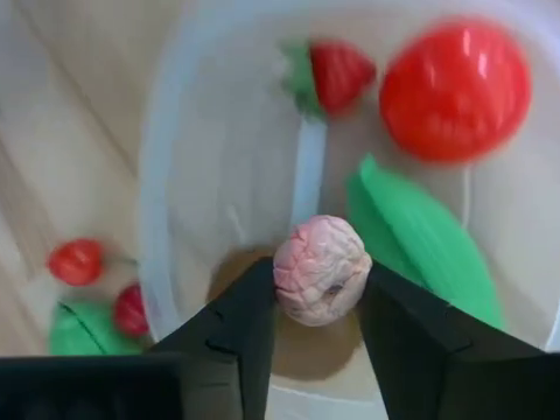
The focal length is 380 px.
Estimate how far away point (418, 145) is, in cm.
13.8
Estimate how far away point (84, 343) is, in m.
0.171
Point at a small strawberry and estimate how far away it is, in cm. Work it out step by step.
Pixel: (330, 76)
Endpoints: (327, 39), (330, 115)
Span in pixels = sqrt((330 - 327)^2 + (115 - 39)^2) = 76 px
True span ≈ 3.2 cm
Distance from the camera = focal length * true span / span in pixels = 380 * 3.2 / 76 = 16.0 cm
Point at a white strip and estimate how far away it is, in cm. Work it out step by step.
Pixel: (312, 133)
Endpoints: (295, 171), (323, 174)
Span in pixels = sqrt((323 - 295)^2 + (174 - 171)^2) = 28 px
True span ≈ 1.4 cm
Distance from the camera = focal length * true span / span in pixels = 380 * 1.4 / 28 = 19.0 cm
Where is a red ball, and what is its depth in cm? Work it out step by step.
Pixel: (131, 321)
Endpoints: (124, 289), (133, 335)
Span in pixels = sqrt((133 - 124)^2 + (335 - 289)^2) = 47 px
True span ≈ 2.2 cm
Distance from the camera = focal length * true span / span in pixels = 380 * 2.2 / 47 = 17.8 cm
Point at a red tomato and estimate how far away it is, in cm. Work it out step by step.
Pixel: (455, 95)
Endpoints: (423, 38), (490, 150)
Span in pixels = sqrt((490 - 423)^2 + (150 - 38)^2) = 131 px
True span ≈ 4.6 cm
Distance from the camera = focal length * true span / span in pixels = 380 * 4.6 / 131 = 13.3 cm
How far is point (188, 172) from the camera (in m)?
0.192
